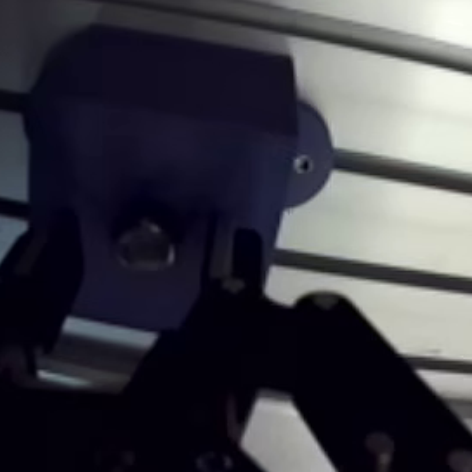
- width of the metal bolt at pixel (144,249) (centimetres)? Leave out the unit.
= 1.6
